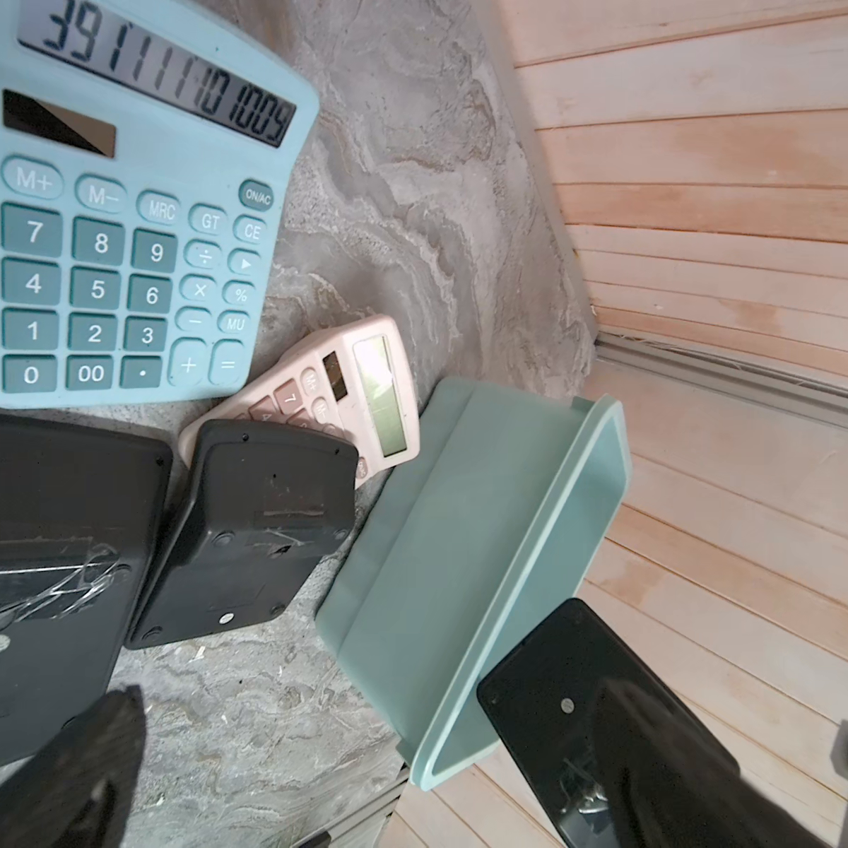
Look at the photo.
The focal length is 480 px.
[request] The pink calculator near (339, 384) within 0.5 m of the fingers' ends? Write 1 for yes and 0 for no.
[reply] 1
